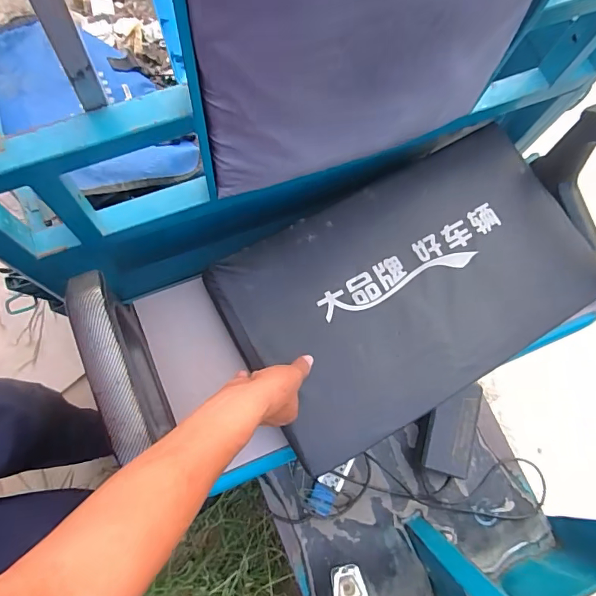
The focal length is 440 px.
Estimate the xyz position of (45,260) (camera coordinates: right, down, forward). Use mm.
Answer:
(-346, -49, 580)

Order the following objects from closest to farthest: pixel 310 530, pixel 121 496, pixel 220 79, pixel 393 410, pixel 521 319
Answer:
pixel 121 496
pixel 220 79
pixel 393 410
pixel 521 319
pixel 310 530

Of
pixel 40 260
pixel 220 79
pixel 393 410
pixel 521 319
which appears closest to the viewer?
pixel 220 79

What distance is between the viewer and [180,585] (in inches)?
41.67

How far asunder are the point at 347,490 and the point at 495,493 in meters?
0.369

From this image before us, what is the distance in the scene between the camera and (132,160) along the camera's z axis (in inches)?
25.46

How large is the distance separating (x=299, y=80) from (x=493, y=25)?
0.773ft

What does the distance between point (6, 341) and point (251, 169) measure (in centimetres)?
123.4

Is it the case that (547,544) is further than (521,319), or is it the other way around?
(547,544)

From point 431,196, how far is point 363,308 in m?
0.237

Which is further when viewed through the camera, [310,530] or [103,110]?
[310,530]

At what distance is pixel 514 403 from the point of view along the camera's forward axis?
149.2 cm

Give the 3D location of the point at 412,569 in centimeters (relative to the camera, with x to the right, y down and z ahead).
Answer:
(25.8, 62.2, 98.9)

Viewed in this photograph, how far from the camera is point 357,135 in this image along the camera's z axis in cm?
57.3

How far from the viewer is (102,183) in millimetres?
613

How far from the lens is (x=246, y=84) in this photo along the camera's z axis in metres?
0.422

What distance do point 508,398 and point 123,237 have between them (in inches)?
53.68

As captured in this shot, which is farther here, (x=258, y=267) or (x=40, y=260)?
(x=258, y=267)

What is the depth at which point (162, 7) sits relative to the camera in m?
0.815

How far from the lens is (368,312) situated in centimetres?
68.8

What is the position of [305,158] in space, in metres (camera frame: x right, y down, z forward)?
(0.007, -0.178, 0.574)

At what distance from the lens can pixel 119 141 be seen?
445 mm

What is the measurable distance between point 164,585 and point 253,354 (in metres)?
0.810
